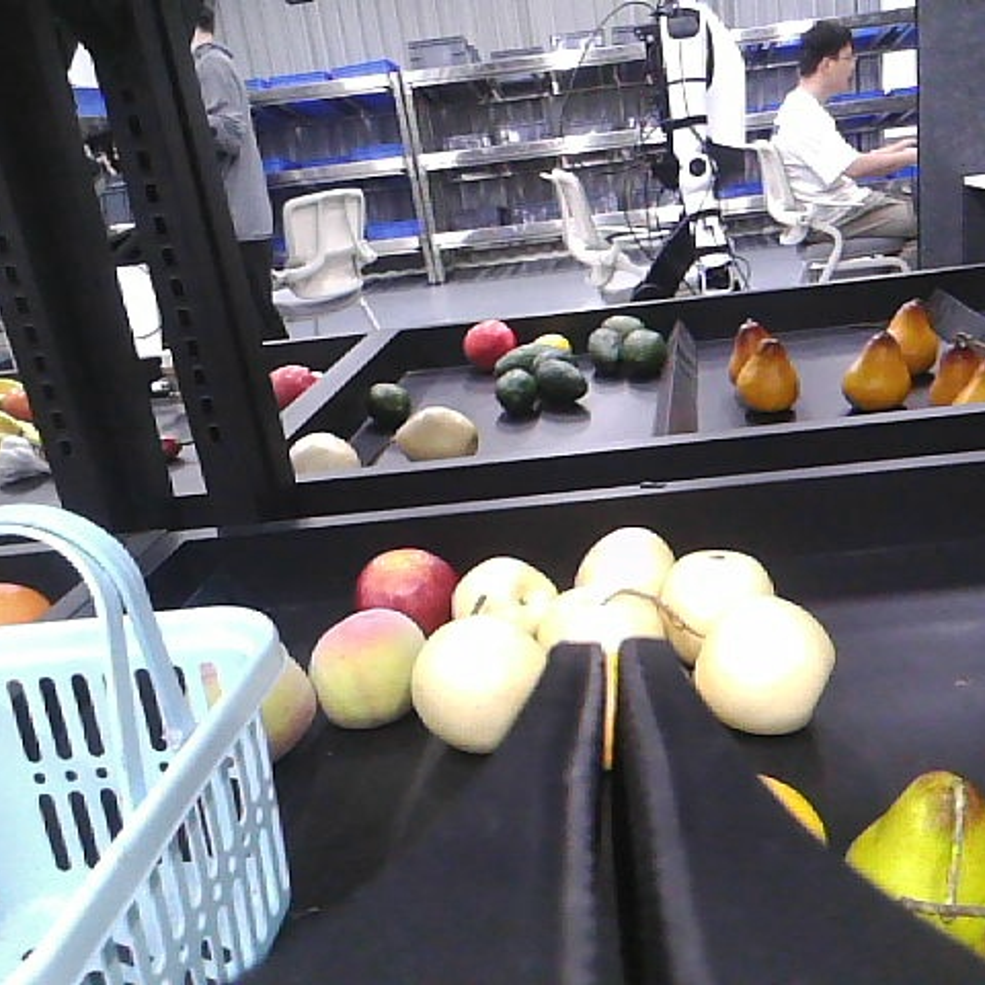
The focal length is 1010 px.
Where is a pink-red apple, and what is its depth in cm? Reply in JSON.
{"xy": [364, 657], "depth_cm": 65.4}
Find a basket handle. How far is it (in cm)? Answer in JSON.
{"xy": [117, 585], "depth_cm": 37.4}
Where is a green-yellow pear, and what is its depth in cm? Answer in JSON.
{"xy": [932, 850], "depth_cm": 40.8}
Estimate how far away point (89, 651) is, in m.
0.509
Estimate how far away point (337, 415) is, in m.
1.267
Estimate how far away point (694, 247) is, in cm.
240.1
